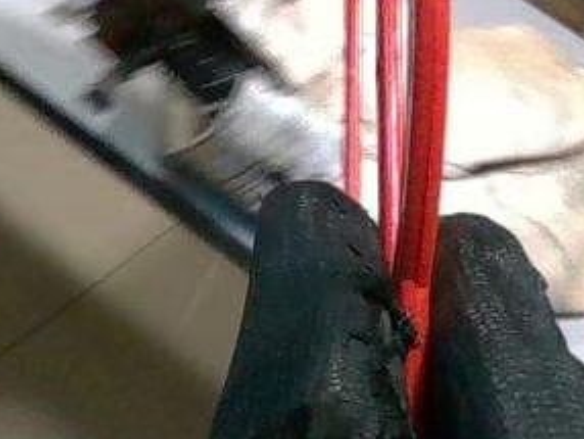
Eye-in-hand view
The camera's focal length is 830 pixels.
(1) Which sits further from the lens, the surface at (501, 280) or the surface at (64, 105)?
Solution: the surface at (64, 105)
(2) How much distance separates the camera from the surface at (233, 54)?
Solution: approximately 39.0 cm
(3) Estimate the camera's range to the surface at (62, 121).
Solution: approximately 43.1 cm
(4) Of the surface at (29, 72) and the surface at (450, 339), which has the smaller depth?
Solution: the surface at (450, 339)
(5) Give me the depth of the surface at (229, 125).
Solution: approximately 40.4 cm
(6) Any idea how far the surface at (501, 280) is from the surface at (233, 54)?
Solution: approximately 32.9 cm
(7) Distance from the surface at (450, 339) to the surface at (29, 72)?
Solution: approximately 40.5 cm
